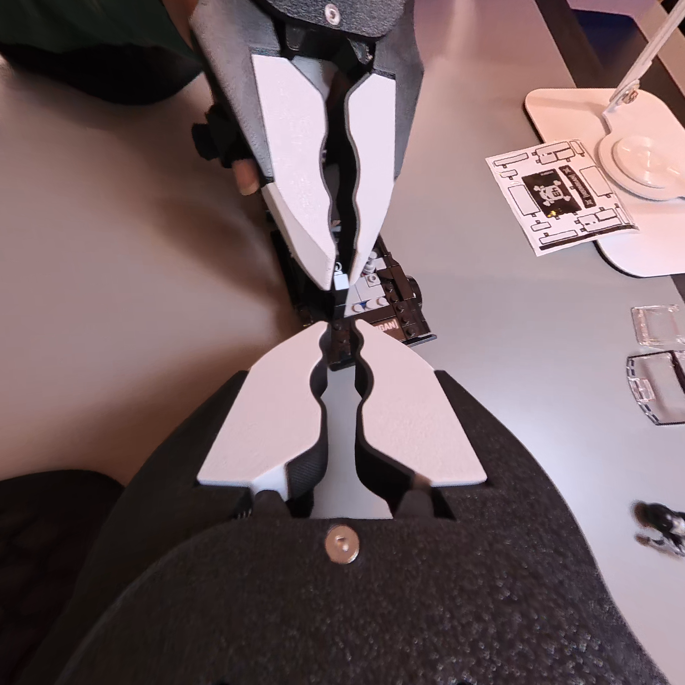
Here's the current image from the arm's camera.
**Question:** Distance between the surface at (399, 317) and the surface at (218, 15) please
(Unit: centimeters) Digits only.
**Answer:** 14.2

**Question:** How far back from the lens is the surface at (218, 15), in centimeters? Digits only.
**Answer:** 9.6

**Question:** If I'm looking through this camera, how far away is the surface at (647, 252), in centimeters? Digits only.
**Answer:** 23.9

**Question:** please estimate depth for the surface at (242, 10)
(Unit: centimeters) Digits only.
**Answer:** 9.8

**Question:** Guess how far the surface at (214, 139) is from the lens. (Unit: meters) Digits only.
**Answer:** 0.126

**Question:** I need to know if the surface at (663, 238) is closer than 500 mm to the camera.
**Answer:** Yep.

